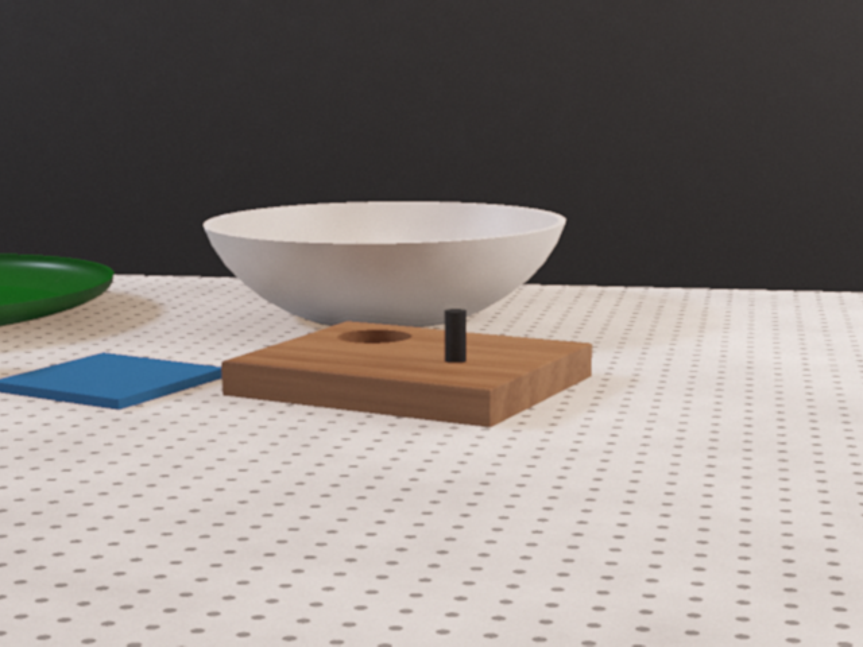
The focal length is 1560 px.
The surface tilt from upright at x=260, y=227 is 25°.
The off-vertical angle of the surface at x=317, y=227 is 30°.
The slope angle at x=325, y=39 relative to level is 90°.
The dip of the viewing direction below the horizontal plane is 10°.
